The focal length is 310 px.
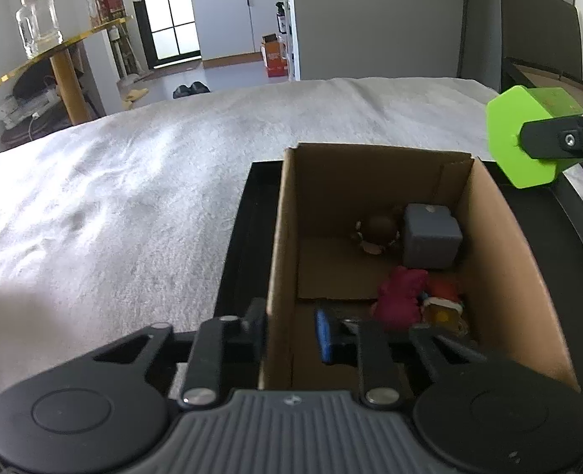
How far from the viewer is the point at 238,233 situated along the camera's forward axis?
0.249 metres

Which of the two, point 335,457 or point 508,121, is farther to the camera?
point 508,121

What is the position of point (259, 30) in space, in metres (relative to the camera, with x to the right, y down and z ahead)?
(-0.245, -1.606, 2.033)

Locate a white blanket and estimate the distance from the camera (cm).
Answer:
(127, 203), 33.6 cm

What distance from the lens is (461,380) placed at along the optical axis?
0.193ft

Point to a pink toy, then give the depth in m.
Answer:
(402,297), 0.185 m

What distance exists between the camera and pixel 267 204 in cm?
29.4

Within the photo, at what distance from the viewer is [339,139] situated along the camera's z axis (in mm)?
407

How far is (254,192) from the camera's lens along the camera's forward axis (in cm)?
29.5

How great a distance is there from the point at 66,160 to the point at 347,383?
1.957 feet

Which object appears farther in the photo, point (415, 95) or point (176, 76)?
point (176, 76)

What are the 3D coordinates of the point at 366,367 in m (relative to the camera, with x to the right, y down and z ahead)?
(0.018, 0.031, 0.069)

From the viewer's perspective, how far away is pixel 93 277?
9.95 inches

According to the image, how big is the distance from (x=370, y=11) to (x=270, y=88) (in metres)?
0.976

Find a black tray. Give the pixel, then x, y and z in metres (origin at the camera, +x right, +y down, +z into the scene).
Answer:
(236, 244), at (-0.043, 0.006, 0.241)

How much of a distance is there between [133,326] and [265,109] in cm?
41.3

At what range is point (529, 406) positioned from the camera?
45mm

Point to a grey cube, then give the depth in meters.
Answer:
(430, 235), 0.200 meters

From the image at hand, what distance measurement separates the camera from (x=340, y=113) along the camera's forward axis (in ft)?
1.519

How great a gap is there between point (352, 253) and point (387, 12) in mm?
1396

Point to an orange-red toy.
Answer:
(443, 308)
